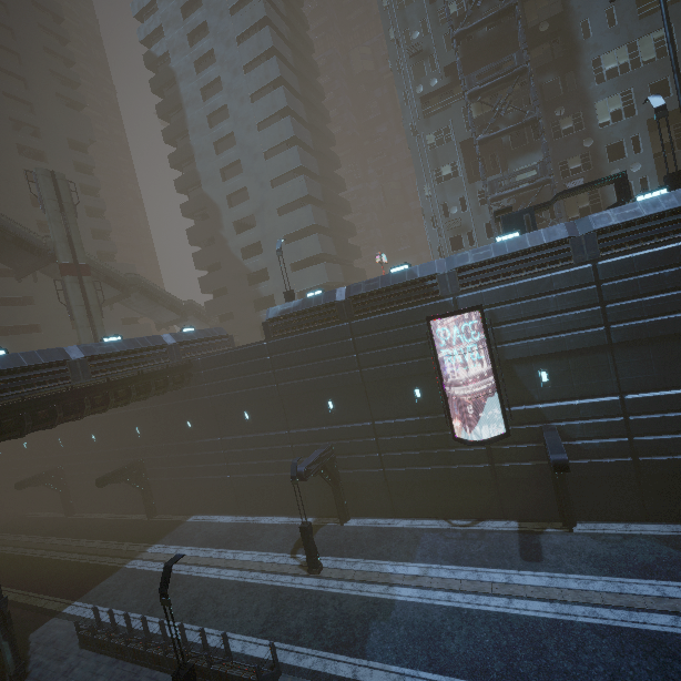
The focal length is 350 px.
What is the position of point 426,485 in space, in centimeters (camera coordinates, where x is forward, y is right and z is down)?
(1997, 486, 818)

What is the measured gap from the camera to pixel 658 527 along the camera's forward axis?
1545 cm

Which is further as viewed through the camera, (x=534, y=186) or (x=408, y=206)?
(x=408, y=206)

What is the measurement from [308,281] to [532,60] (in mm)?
25974

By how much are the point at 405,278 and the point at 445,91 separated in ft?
72.2

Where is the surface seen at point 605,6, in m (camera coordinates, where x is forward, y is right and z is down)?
(24.89, 18.64, -23.55)

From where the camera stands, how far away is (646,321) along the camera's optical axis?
48.8 ft

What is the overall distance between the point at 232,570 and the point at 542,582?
50.9ft

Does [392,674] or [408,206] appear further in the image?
[408,206]

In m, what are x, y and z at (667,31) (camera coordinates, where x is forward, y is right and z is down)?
(15.76, 14.60, -13.80)

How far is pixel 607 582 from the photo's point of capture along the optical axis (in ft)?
43.7

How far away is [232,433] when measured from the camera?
83.6 ft

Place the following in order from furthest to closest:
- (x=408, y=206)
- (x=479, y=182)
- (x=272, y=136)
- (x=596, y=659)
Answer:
1. (x=408, y=206)
2. (x=272, y=136)
3. (x=479, y=182)
4. (x=596, y=659)

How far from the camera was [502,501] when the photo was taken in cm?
1837

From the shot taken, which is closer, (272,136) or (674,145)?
(674,145)

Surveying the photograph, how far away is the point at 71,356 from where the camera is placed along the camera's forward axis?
19.1 metres

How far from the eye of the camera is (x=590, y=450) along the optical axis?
1628 centimetres

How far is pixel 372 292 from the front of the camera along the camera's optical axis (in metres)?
20.0

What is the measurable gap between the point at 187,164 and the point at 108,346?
100 feet

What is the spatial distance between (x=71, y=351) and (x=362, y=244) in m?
51.9

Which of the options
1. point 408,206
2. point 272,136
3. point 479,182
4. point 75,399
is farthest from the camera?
point 408,206

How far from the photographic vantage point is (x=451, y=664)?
460 inches

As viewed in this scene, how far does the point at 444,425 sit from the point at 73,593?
941 inches
